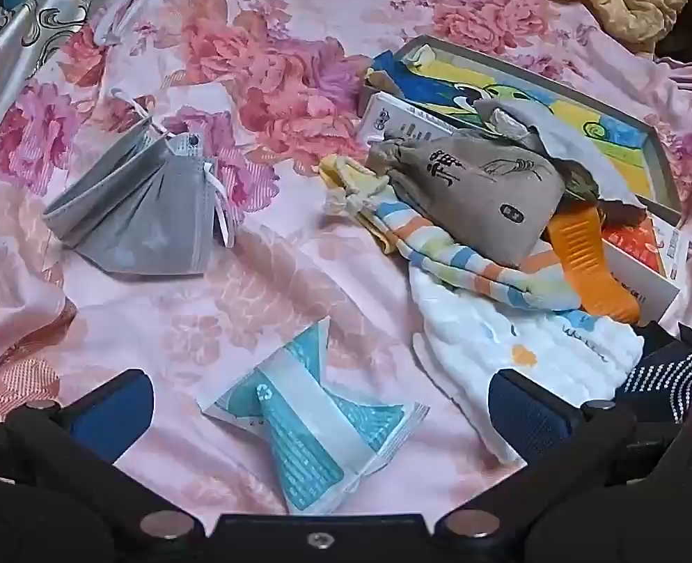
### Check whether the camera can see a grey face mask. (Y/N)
Y

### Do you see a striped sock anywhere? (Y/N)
Y

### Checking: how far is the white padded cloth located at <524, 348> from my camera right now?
27.1 cm

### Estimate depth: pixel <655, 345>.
31.7 cm

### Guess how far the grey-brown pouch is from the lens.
30.4 cm

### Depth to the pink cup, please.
not in frame

